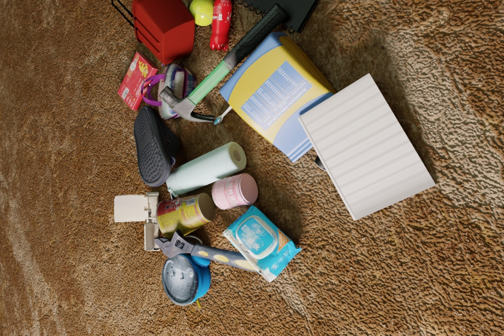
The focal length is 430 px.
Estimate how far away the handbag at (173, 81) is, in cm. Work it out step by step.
Opposite edges: (187, 69), (161, 117)
Physical size across the line of sight ≈ 13.7 cm
Size in pixels = √((187 − 161)² + (117 − 69)²) = 55 px
Depth = focal length × physical size / size in pixels = 430 × 13.7 / 55 = 107.1 cm
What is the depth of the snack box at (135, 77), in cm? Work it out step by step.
Opposite edges: (148, 59), (126, 103)
Physical size across the line of sight ≈ 13.4 cm
Size in pixels = √((148 − 126)² + (103 − 59)²) = 49 px
Depth = focal length × physical size / size in pixels = 430 × 13.4 / 49 = 117.6 cm
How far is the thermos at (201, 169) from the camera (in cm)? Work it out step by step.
Opposite edges: (166, 186), (244, 152)
Physical size across the line of sight ≈ 19.2 cm
Size in pixels = √((244 − 166)² + (186 − 152)²) = 85 px
Depth = focal length × physical size / size in pixels = 430 × 19.2 / 85 = 97.1 cm
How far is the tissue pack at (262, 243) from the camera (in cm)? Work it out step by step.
Opposite edges: (237, 219), (286, 266)
Physical size across the line of sight ≈ 13.5 cm
Size in pixels = √((286 − 237)² + (266 − 219)²) = 68 px
Depth = focal length × physical size / size in pixels = 430 × 13.5 / 68 = 85.4 cm
